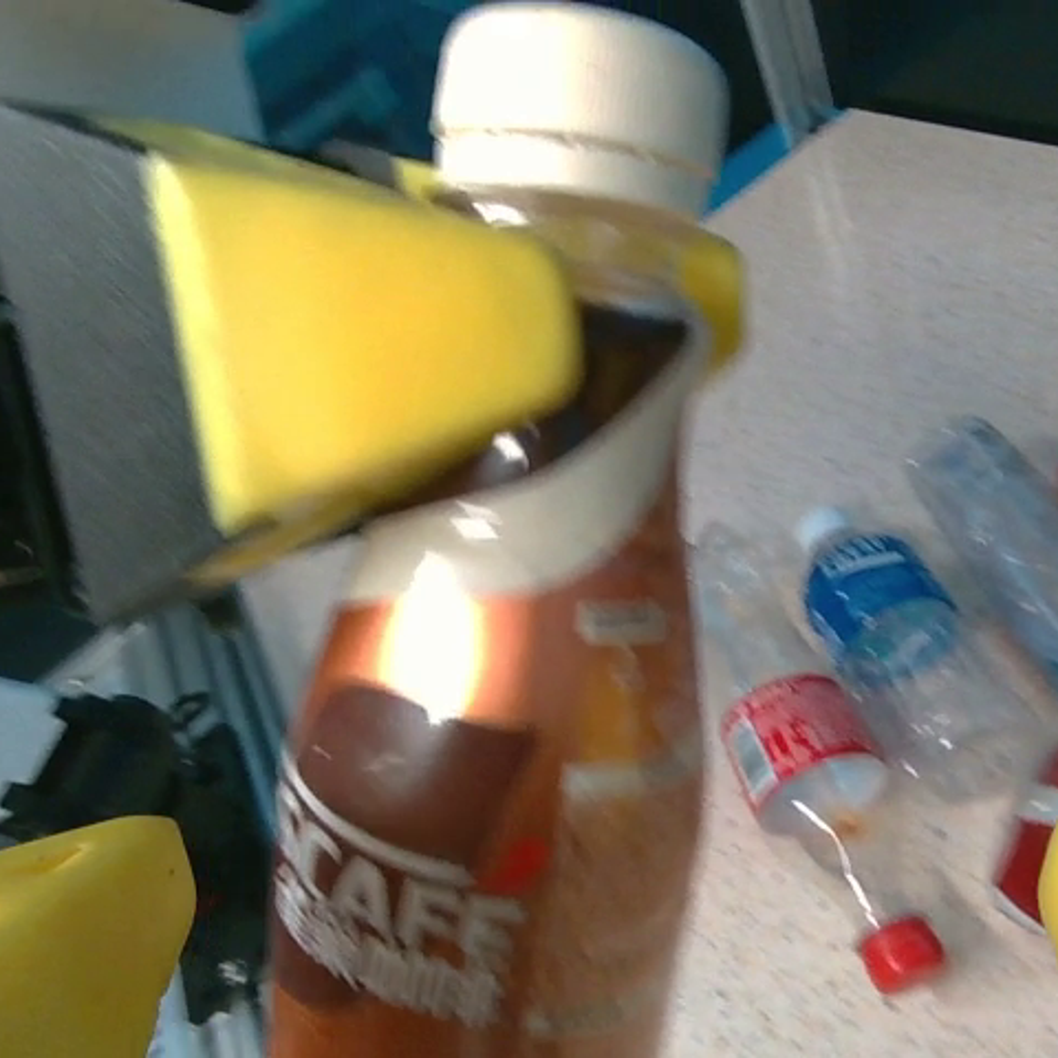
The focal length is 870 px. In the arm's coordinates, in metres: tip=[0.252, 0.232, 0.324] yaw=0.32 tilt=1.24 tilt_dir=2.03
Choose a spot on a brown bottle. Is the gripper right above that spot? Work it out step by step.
Brown bottle: pixel (490, 772)
Spot straight below the gripper: (637, 881)
Error right in the image ≈ -0.010 m
Error up in the image ≈ 0.008 m
Image right, in the arm's axes = (cos(yaw), sin(yaw)) = (cos(0.32), sin(0.32)) = (0.949, 0.315)
Image up, in the arm's axes = (-sin(yaw), cos(yaw)) = (-0.315, 0.949)
Move = error right × image right + error up × image up = -0.010 × (0.949, 0.315) + 0.008 × (-0.315, 0.949) = (-0.012, 0.004) m
New position = tip + move = (0.252, 0.232) + (-0.012, 0.004) = (0.240, 0.236) m
Length of the move = √((-0.012)² + 0.004²) = 0.013 m
Lined up (within 0.02 m)? 0.013 < 0.02, so yes
